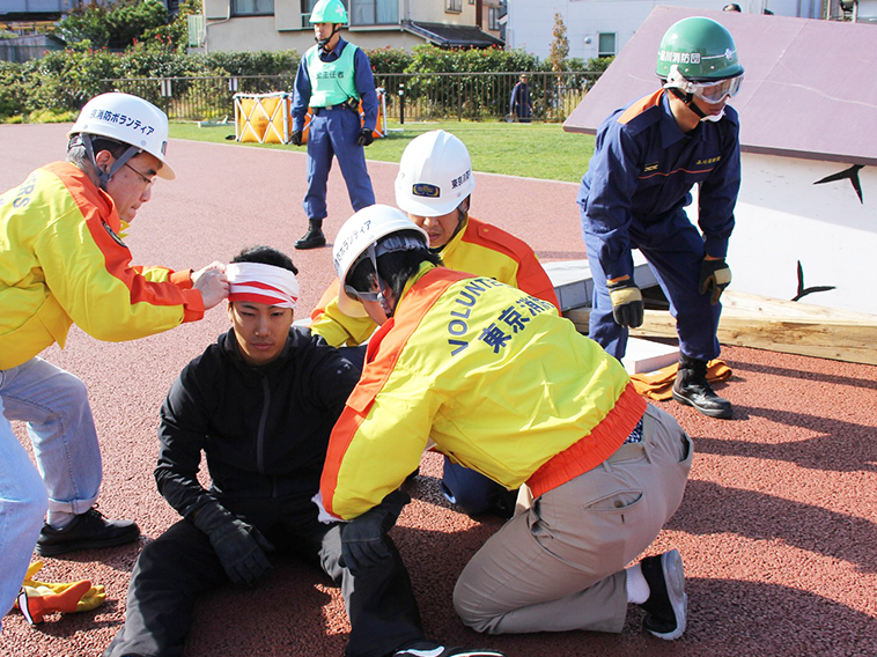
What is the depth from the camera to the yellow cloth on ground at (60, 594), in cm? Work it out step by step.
Opposite edges: (27, 570), (104, 601)
Physical span across the view ≈ 28.7 cm
Apparent span = √((104 - 27)² + (601 - 570)²) = 83 px
Focal length ≈ 940 px
Distance from the camera = focal length × physical span / apparent span = 940 × 28.7 / 83 = 325.0 cm
